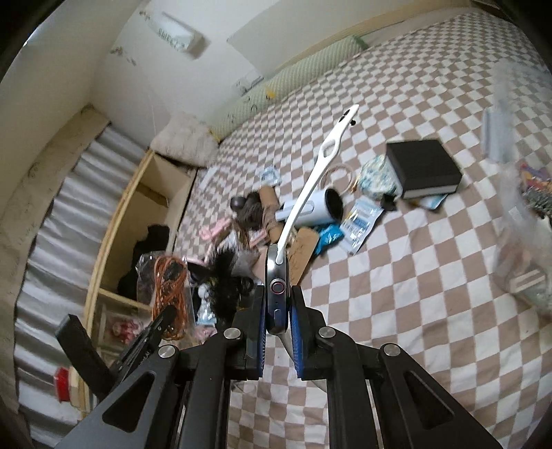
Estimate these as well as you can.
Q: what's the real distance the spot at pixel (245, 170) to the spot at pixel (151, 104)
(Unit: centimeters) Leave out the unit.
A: 85.0
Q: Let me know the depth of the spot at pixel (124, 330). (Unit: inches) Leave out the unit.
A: 24.6
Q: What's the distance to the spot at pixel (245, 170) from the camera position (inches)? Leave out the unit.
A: 29.9
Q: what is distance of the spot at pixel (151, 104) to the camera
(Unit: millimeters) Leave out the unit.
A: 922
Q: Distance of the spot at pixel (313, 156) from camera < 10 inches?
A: no
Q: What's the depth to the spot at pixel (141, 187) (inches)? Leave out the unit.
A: 40.3
